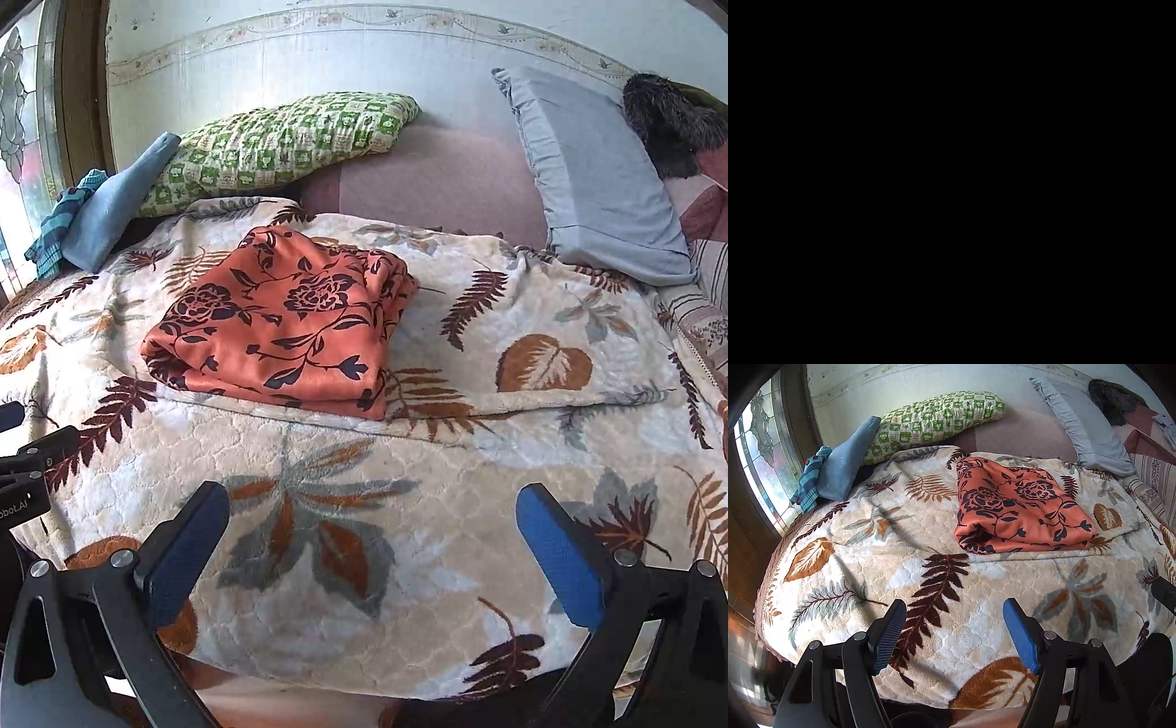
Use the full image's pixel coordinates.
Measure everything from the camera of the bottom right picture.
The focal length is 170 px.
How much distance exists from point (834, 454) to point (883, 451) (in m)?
0.179

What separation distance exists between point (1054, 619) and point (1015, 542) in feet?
0.403

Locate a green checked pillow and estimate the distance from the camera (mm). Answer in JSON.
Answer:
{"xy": [935, 422], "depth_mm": 463}

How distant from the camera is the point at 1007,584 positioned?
0.749 ft

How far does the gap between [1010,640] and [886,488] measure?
1.507 feet

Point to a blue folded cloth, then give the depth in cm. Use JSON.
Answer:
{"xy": [846, 467], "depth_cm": 41.3}

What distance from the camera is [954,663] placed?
0.173m

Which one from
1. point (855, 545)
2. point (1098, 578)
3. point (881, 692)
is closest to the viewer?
point (881, 692)

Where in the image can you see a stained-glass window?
(764, 457)

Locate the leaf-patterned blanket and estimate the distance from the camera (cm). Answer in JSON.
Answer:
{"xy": [885, 560], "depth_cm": 26.0}

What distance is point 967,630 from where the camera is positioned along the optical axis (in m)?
0.196

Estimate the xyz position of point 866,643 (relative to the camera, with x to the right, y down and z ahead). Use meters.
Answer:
(-0.041, 0.041, 0.068)

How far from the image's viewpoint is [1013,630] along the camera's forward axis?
3.63 inches

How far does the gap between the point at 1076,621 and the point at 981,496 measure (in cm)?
22.5

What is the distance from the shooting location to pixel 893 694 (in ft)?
0.511

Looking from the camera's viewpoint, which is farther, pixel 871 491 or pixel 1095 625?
pixel 871 491

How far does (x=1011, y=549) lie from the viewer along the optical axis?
0.796ft

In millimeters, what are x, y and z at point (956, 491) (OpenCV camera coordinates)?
(9, -155, 398)

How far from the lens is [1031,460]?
1.728 feet

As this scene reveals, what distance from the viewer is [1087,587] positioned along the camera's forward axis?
0.676 feet

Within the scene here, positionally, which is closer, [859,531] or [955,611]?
[955,611]
